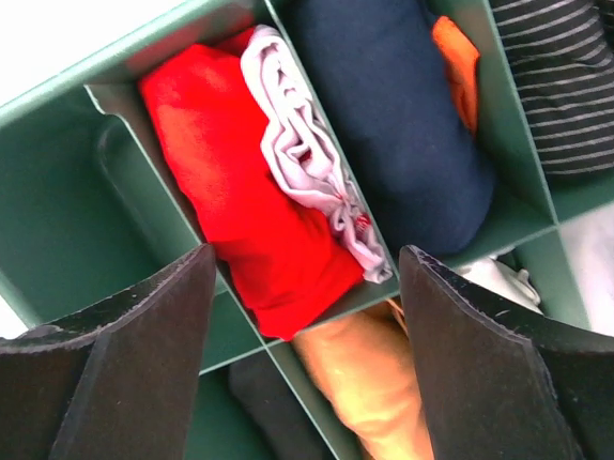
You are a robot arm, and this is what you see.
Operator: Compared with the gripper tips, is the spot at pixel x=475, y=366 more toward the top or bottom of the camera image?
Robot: Bottom
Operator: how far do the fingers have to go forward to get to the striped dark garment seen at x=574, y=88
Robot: Approx. 0.043 m
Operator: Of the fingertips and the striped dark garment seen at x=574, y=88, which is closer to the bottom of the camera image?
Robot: The fingertips
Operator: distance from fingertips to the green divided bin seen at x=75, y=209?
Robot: Approx. 0.105 m
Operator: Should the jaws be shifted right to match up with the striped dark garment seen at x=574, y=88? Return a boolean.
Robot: True
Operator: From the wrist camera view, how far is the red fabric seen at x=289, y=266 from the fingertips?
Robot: Approx. 0.009 m
